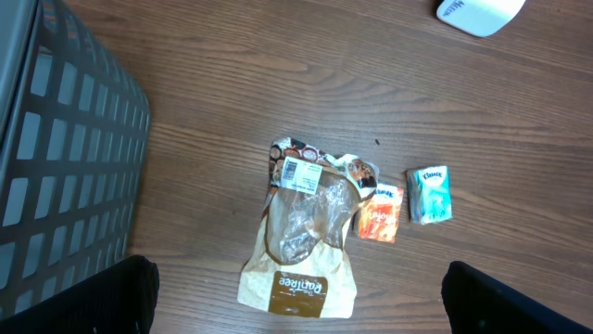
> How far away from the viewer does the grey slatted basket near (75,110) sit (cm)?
20.6 cm
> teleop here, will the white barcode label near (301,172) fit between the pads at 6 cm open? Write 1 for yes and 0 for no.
1
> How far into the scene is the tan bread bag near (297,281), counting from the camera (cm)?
37.4 cm
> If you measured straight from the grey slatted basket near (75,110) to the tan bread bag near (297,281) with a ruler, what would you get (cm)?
29.0 cm
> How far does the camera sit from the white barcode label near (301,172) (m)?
0.379 m
